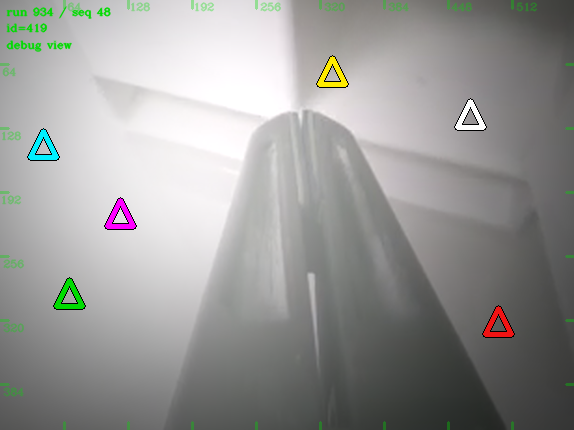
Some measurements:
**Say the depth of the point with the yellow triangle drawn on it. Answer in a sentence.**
From where the picture was taken, the point with the yellow triangle drawn on it is about 0.749 metres away.

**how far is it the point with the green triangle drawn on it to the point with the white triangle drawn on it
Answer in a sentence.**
From the point with the green triangle drawn on it to the point with the white triangle drawn on it it is 0.571 metres.

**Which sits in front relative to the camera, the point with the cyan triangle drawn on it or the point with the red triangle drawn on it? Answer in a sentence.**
Between the point with the cyan triangle drawn on it and the point with the red triangle drawn on it, the one that comes first in depth is the point with the red triangle drawn on it.

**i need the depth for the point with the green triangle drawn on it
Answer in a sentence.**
The range from the camera to the point with the green triangle drawn on it is 0.829 metres.

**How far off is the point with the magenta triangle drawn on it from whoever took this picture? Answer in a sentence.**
The range from the camera to the point with the magenta triangle drawn on it is 0.859 metres.

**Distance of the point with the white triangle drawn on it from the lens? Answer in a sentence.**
The z-distance from the camera to the point with the white triangle drawn on it is 0.712 metres.

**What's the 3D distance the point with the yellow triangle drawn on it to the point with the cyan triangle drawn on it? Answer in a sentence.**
The distance separating the point with the yellow triangle drawn on it and the point with the cyan triangle drawn on it is roughly 0.466 metres.

